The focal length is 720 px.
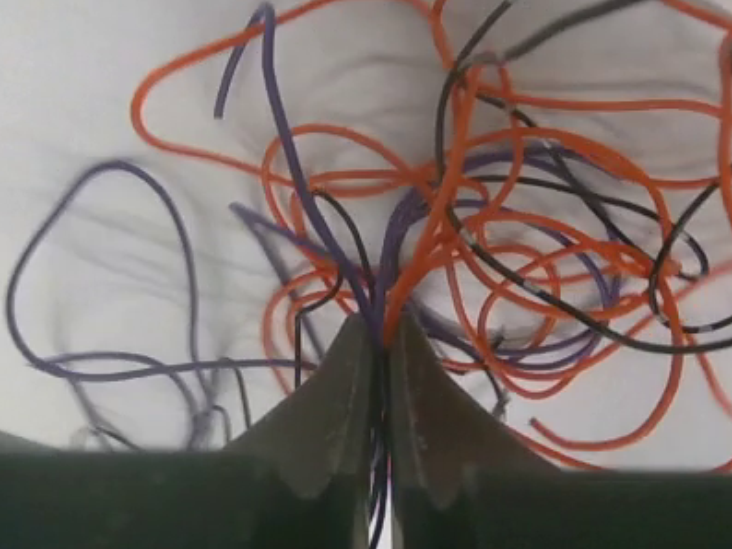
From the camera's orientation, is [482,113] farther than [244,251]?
No

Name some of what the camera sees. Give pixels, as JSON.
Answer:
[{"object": "cables", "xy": [587, 245]}]

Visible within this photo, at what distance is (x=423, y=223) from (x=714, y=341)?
8.5 centimetres

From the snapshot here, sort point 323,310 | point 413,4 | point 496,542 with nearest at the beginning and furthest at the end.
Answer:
point 496,542 → point 413,4 → point 323,310

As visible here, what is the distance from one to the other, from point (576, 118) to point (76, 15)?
12.0 centimetres

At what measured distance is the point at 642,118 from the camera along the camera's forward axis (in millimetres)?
161

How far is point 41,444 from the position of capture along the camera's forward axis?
0.831ft

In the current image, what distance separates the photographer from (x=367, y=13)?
15.9 centimetres

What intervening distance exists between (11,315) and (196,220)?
7.4 cm

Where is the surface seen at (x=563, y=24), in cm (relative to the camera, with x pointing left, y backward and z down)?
(-4.3, -15.3, -5.4)

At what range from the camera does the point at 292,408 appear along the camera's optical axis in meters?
0.096

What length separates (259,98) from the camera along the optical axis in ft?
0.571

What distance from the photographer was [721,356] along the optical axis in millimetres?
192

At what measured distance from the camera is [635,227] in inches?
6.90

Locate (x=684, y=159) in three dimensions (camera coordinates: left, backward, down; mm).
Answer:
(-75, -165, -27)

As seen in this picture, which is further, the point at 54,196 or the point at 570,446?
the point at 570,446

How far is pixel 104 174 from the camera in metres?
0.192

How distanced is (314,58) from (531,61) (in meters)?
0.050
